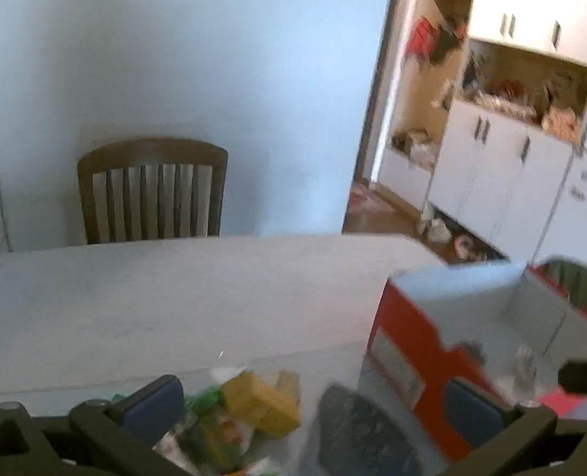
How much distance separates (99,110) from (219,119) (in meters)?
0.389

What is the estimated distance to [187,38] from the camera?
1.093 m

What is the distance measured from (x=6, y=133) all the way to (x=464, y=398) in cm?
133.7

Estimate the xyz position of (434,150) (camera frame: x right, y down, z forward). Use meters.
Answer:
(1.024, -0.668, 2.799)

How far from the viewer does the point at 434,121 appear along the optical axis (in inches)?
116.36

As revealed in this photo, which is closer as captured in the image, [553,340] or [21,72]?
[553,340]

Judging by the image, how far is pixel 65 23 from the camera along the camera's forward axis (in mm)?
913

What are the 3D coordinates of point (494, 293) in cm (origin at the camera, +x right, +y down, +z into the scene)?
(29.9, 7.8, 54.2)

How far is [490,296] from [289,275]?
0.309 m

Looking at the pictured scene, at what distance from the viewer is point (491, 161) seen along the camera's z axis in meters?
2.239

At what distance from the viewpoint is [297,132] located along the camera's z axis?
4.554 feet

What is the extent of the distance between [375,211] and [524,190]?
1.193m

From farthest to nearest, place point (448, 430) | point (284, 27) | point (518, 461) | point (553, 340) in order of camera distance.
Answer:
point (284, 27), point (553, 340), point (448, 430), point (518, 461)

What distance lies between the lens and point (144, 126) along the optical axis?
3.838 ft

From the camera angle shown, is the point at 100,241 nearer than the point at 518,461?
No

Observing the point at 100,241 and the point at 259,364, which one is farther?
the point at 100,241

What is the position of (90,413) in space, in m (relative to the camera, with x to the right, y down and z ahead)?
(-0.053, 0.043, 0.087)

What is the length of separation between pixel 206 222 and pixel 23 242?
655 millimetres

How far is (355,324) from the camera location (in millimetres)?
530

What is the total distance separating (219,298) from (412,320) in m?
0.266

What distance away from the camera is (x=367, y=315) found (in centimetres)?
55.0

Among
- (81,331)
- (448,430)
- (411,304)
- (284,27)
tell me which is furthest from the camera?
(284,27)

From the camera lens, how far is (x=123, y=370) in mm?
399
